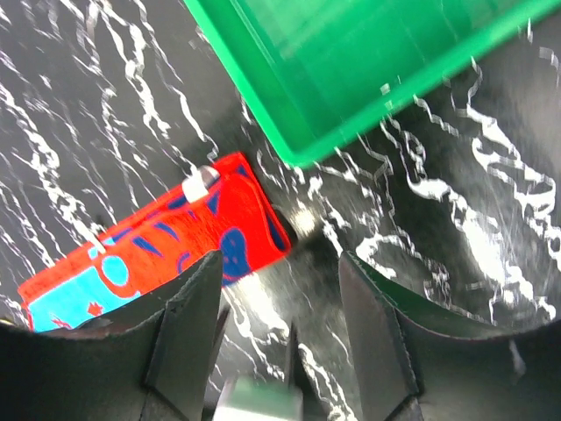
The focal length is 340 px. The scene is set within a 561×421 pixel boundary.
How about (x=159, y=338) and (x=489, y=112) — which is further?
(x=489, y=112)

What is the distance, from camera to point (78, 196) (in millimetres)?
460

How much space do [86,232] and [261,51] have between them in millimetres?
349

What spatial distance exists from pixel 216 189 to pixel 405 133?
193 mm

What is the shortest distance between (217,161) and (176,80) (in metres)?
0.095

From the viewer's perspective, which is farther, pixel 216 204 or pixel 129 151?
pixel 129 151

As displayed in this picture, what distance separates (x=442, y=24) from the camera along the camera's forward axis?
0.255 m

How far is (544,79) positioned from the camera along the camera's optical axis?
0.796 ft

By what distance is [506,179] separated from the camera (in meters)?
0.268

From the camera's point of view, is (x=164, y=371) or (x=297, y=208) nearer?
(x=164, y=371)

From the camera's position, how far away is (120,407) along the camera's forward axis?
0.206ft

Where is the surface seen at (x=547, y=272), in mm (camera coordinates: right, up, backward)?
(213, -47, -274)

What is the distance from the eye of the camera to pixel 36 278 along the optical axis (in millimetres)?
548

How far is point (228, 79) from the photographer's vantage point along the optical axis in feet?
1.097

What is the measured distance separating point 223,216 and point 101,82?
0.704 ft

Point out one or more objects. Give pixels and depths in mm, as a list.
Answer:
- green tray (368, 61): 281 mm

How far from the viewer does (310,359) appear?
0.386 metres

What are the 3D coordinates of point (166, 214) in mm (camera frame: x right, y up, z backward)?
(-137, 0, -399)
